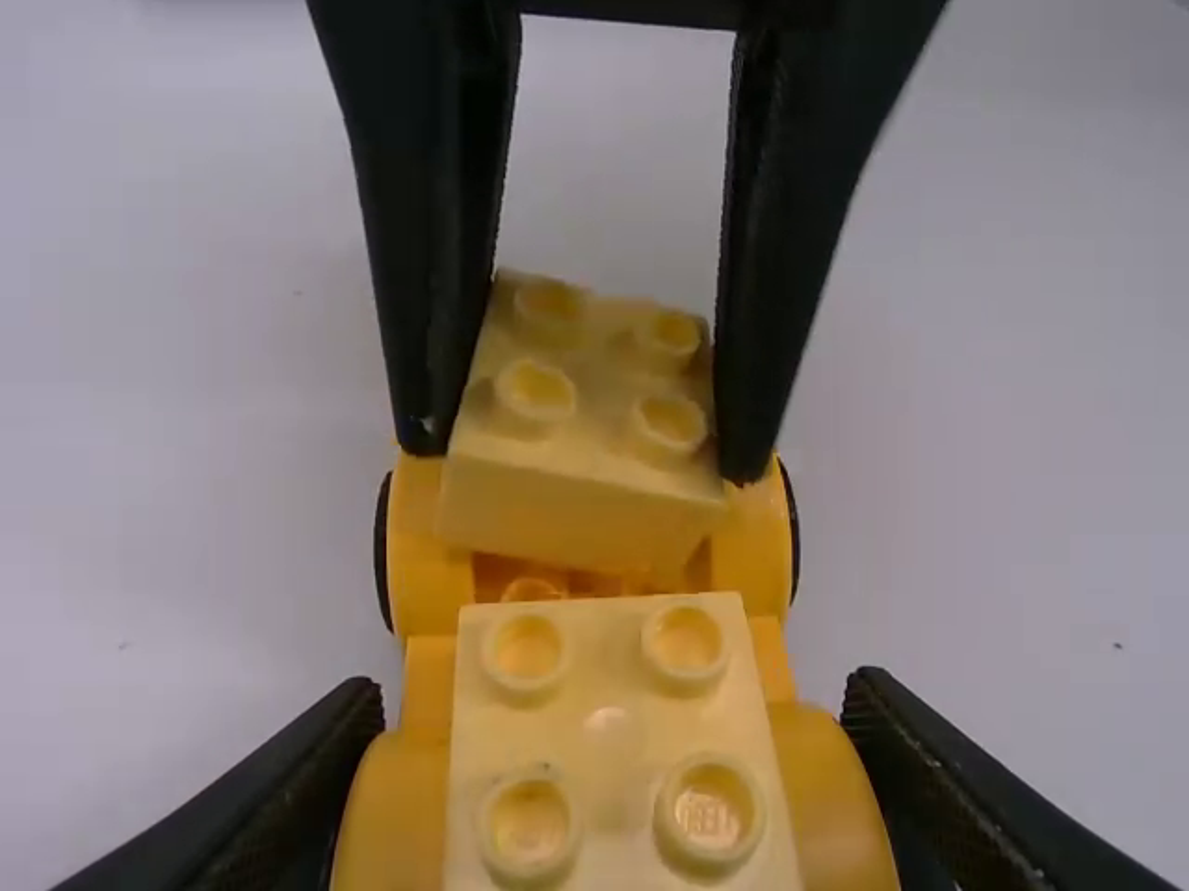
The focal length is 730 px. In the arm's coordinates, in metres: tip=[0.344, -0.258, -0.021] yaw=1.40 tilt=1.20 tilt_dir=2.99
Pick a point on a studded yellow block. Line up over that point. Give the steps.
Studded yellow block: pixel (604, 743)
Spot straight below the gripper: (614, 715)
Error right in the image: about 0.000 m
Error up in the image: about -0.013 m
Image right, in the arm's axes = (cos(yaw), sin(yaw)) = (cos(1.40), sin(1.40)) = (0.170, 0.985)
Image up, in the arm's axes = (-sin(yaw), cos(yaw)) = (-0.985, 0.170)
Move = error right * image right + error up * image up = 0.000 * (0.170, 0.985) + (-0.013) * (-0.985, 0.170) = (0.013, -0.002) m
Target = tip + move = (0.344, -0.258) + (0.013, -0.002) = (0.357, -0.260) m
Length of the move = sqrt(0.013^2 + (-0.002)^2) = 0.013 m
Lined up to begin with (within 0.02 m)? 0.013 < 0.02, so yes
